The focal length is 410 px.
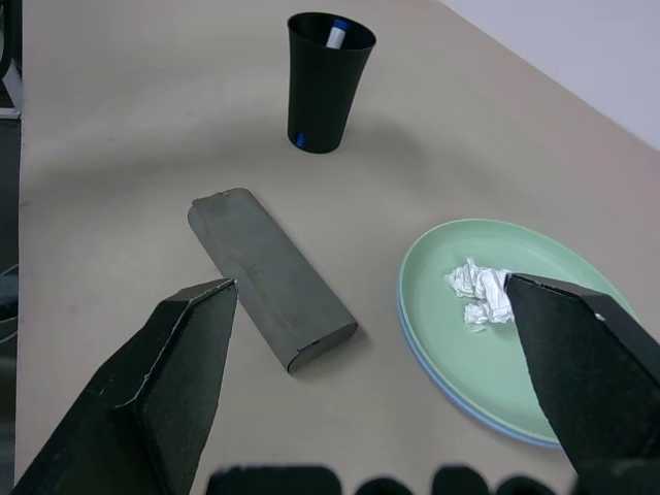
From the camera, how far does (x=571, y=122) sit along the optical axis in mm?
578

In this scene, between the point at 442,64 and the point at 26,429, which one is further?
the point at 442,64

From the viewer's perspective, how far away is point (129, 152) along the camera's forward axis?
1.269 ft

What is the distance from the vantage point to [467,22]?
30.56 inches

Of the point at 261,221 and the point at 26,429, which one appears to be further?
the point at 261,221

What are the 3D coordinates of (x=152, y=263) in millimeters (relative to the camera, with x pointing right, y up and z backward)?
(-131, -12, -309)

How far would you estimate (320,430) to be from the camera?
247mm

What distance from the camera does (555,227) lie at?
41.7 cm

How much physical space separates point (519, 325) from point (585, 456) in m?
0.031

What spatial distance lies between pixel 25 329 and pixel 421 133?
428mm

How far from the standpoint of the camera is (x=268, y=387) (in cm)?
26.0

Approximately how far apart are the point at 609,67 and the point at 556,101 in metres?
0.091

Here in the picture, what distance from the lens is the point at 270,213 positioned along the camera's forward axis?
0.360 m

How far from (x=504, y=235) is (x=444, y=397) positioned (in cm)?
16.0

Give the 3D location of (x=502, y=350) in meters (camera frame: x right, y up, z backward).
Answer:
(0.129, -0.074, -0.295)

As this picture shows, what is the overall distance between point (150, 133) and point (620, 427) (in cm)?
43.4

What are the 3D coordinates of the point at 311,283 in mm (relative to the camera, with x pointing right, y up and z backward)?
(-9, -24, -287)

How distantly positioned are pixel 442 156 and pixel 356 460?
0.342 meters

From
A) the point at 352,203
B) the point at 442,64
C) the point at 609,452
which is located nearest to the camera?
the point at 609,452

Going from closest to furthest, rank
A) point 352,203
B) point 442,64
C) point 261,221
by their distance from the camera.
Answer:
point 261,221, point 352,203, point 442,64

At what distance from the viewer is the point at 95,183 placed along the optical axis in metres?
0.355

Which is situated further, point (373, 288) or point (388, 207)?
point (388, 207)

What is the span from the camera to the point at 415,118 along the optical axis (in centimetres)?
51.1
